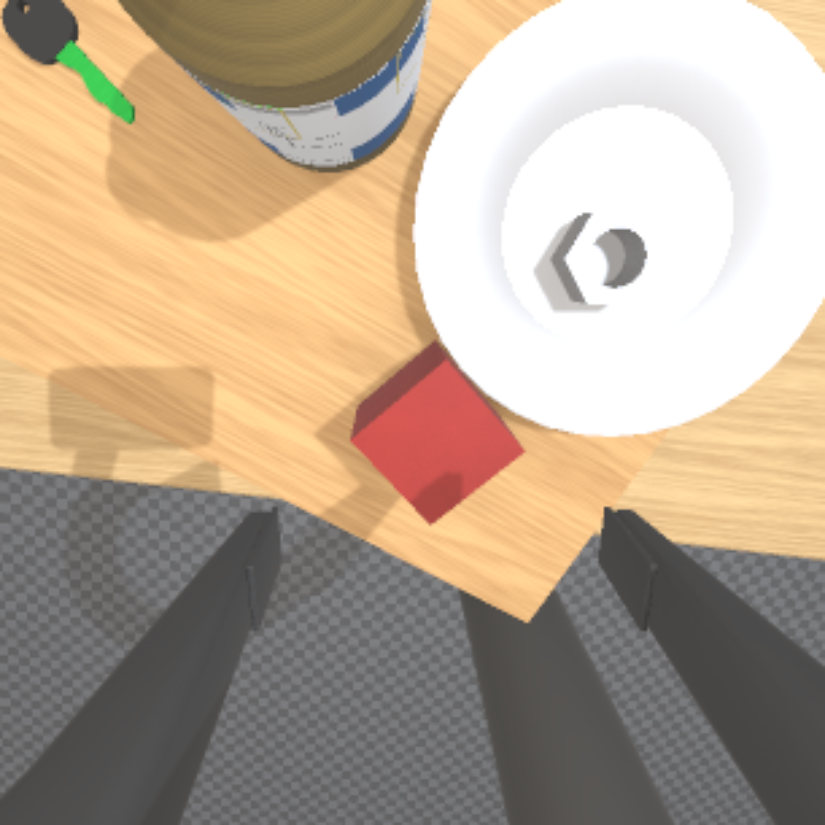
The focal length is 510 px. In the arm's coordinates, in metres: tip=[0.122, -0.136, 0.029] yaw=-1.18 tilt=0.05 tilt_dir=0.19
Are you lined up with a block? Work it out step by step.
Block: pixel (432, 435)
Spot straight below the gripper: (422, 439)
Offset right in the picture ≈ 0.003 m
Offset up in the picture ≈ 0.002 m
Picture right, in the arm's axes = (cos(yaw), sin(yaw)) = (cos(-1.18), sin(-1.18)) = (0.381, -0.925)
Picture up, in the arm's axes = (-sin(yaw), cos(yaw)) = (0.925, 0.381)
Move = offset right × picture right + offset up × picture up = 0.003 × (0.381, -0.925) + 0.002 × (0.925, 0.381) = (0.003, -0.002) m
Goal = tip + move = (0.122, -0.136) + (0.003, -0.002) = (0.125, -0.138) m
Length of the move = √(0.003² + (-0.002)²) = 0.004 m
Lined up (within 0.02 m)? 0.004 < 0.02, so yes
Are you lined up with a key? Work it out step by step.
Key: pixel (57, 41)
Spot straight below the gripper: (422, 439)
Offset right in the picture ≈ -0.126 m
Offset up in the picture ≈ 0.134 m
Picture right, in the arm's axes = (cos(yaw), sin(yaw)) = (cos(-1.18), sin(-1.18)) = (0.381, -0.925)
Picture up, in the arm's axes = (-sin(yaw), cos(yaw)) = (0.925, 0.381)
Move = offset right × picture right + offset up × picture up = -0.126 × (0.381, -0.925) + 0.134 × (0.925, 0.381) = (0.076, 0.168) m
Goal = tip + move = (0.122, -0.136) + (0.076, 0.168) = (0.198, 0.032) m
Length of the move = √(0.076² + 0.168²) = 0.184 m
Lined up (within 0.02 m)? 0.184 ≥ 0.02, so no
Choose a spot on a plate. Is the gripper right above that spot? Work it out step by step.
Plate: pixel (634, 136)
Spot straight below the gripper: (422, 439)
Offset right in the picture ≈ 0.078 m
Offset up in the picture ≈ 0.103 m
Picture right, in the arm's axes = (cos(yaw), sin(yaw)) = (cos(-1.18), sin(-1.18)) = (0.381, -0.925)
Picture up, in the arm's axes = (-sin(yaw), cos(yaw)) = (0.925, 0.381)
Move = offset right × picture right + offset up × picture up = 0.078 × (0.381, -0.925) + 0.103 × (0.925, 0.381) = (0.125, -0.033) m
Goal = tip + move = (0.122, -0.136) + (0.125, -0.033) = (0.247, -0.169) m
Length of the move = √(0.125² + (-0.033)²) = 0.129 m
Lined up (within 0.02 m)? 0.129 ≥ 0.02, so no
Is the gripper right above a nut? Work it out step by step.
Nut: pixel (634, 262)
Spot straight below the gripper: (422, 439)
Offset right in the picture ≈ 0.079 m
Offset up in the picture ≈ 0.058 m
Picture right, in the arm's axes = (cos(yaw), sin(yaw)) = (cos(-1.18), sin(-1.18)) = (0.381, -0.925)
Picture up, in the arm's axes = (-sin(yaw), cos(yaw)) = (0.925, 0.381)
Move = offset right × picture right + offset up × picture up = 0.079 × (0.381, -0.925) + 0.058 × (0.925, 0.381) = (0.084, -0.051) m
Goal = tip + move = (0.122, -0.136) + (0.084, -0.051) = (0.206, -0.187) m
Length of the move = √(0.084² + (-0.051)²) = 0.098 m
Lined up (within 0.02 m)? 0.098 ≥ 0.02, so no
